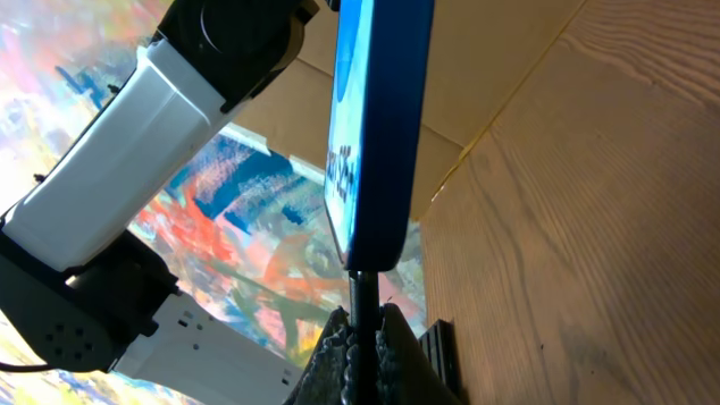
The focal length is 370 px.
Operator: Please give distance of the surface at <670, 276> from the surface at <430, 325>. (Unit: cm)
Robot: roughly 36.9 cm
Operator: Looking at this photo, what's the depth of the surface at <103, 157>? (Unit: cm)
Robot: roughly 22.6 cm
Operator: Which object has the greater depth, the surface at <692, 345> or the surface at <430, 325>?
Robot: the surface at <430, 325>
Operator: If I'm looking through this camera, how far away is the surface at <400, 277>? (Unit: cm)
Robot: roughly 101.3 cm
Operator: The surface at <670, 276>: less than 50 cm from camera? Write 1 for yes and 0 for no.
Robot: 1
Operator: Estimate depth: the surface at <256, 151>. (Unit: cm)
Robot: roughly 88.5 cm
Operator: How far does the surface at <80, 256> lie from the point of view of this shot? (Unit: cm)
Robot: roughly 25.6 cm
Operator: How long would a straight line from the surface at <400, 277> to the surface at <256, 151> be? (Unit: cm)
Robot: roughly 50.4 cm
